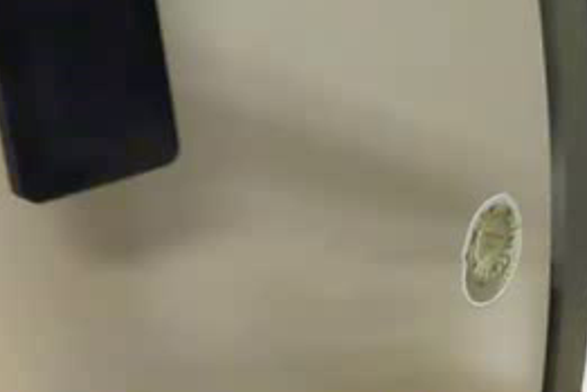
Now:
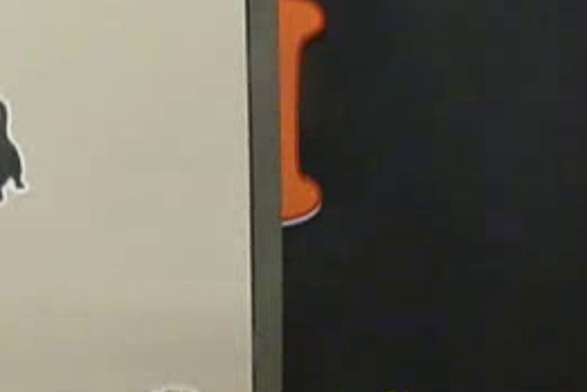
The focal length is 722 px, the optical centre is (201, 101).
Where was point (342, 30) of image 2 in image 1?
out of view
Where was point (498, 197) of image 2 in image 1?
out of view
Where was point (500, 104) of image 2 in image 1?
out of view
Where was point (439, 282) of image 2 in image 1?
out of view
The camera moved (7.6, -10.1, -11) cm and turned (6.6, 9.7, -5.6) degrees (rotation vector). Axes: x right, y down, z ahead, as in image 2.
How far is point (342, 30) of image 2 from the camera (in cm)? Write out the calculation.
Same point in image 1: out of view, so can't triangulate
Estimated depth ≈ 92.2 cm
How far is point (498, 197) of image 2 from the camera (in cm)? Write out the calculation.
Same point in image 1: out of view, so can't triangulate
Estimated depth ≈ 92.8 cm
